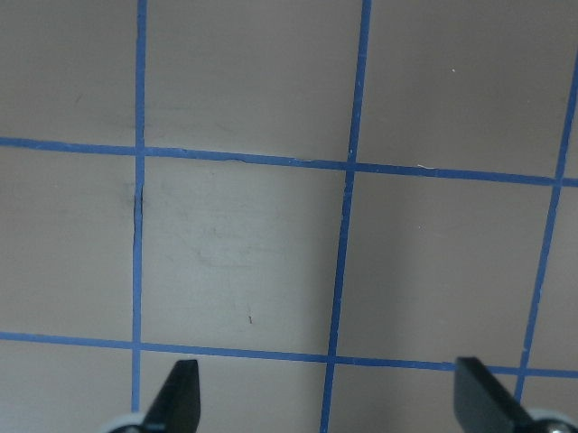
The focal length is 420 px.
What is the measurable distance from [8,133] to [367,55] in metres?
0.413

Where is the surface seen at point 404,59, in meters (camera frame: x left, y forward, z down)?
(-0.123, 0.461, -0.173)

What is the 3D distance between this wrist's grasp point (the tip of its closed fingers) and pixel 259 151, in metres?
0.347

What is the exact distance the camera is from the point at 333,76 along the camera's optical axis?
0.464 m

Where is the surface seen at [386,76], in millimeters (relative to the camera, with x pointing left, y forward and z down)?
(-103, 464, -155)

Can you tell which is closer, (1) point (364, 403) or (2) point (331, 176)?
(2) point (331, 176)

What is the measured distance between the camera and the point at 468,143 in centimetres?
47.7

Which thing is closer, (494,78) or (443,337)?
(494,78)

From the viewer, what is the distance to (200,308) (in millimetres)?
508

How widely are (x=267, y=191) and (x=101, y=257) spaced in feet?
0.700

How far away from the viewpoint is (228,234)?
19.41 inches

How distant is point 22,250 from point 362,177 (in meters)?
0.412

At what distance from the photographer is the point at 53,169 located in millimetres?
479

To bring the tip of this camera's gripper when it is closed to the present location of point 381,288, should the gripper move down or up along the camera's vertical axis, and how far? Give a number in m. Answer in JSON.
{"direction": "down", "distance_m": 0.029}

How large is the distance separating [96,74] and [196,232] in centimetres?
20.7

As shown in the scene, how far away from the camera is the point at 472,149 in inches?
18.82

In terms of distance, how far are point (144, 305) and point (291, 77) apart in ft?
1.051

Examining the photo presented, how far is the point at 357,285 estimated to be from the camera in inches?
19.84

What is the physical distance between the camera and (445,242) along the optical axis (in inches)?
19.52

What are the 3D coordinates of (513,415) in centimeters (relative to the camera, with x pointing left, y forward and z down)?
(-5.8, 11.0, 5.3)

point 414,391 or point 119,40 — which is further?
point 414,391

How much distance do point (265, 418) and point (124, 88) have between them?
17.08 inches

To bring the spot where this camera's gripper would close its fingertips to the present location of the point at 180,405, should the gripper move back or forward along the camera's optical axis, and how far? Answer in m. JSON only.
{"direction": "back", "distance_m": 0.038}

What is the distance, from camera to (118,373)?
1.711 ft

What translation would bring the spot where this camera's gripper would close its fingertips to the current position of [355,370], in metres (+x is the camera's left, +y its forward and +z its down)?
(-0.066, 0.362, 0.135)
